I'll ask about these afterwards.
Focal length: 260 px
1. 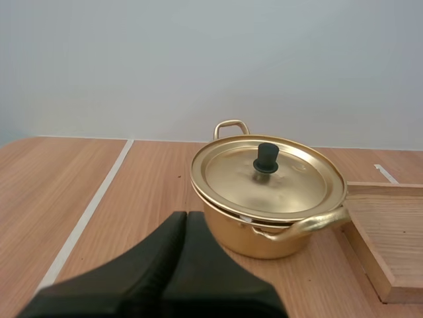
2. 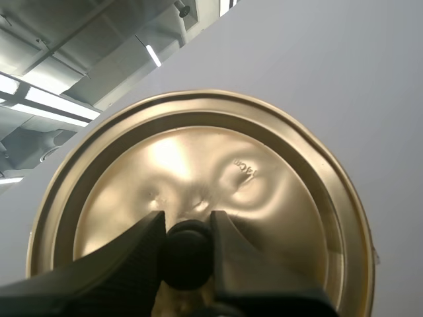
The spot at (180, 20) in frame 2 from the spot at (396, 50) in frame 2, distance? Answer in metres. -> The segment joining the spot at (180, 20) in frame 2 and the spot at (396, 50) in frame 2 has a length of 1.520 meters.
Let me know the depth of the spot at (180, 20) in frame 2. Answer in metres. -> The estimated depth of the spot at (180, 20) in frame 2 from the camera is 1.597 meters.
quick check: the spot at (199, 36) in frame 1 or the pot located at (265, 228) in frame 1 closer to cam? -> Looking at the spot at (199, 36) in frame 1 and the pot located at (265, 228) in frame 1, the camera sits closer to the pot located at (265, 228) in frame 1.
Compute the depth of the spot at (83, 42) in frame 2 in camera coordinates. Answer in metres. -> The camera sees the spot at (83, 42) in frame 2 at a depth of 1.474 meters.
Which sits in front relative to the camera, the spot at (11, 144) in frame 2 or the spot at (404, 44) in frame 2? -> Out of the spot at (11, 144) in frame 2 and the spot at (404, 44) in frame 2, closest to the camera is the spot at (404, 44) in frame 2.
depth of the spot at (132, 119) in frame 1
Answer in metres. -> The image puts the spot at (132, 119) in frame 1 at a depth of 0.476 meters.
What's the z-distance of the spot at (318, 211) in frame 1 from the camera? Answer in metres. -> The spot at (318, 211) in frame 1 is at a depth of 0.228 meters.
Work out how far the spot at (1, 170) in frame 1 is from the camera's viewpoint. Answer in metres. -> Seen from the camera, the spot at (1, 170) in frame 1 lies at a depth of 0.392 meters.
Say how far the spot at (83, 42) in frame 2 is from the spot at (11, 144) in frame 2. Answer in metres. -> The distance of the spot at (83, 42) in frame 2 from the spot at (11, 144) in frame 2 is about 0.770 meters.
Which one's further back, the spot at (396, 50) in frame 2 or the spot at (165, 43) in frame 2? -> Ranking the spot at (396, 50) in frame 2 and the spot at (165, 43) in frame 2 by depth, the farther comes out as the spot at (165, 43) in frame 2.
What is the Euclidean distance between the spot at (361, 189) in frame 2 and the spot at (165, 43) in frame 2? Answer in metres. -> distance from the spot at (361, 189) in frame 2 to the spot at (165, 43) in frame 2 is roughly 1.569 meters
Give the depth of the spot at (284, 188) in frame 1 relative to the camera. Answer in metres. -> The spot at (284, 188) in frame 1 has a depth from the camera of 0.261 meters.
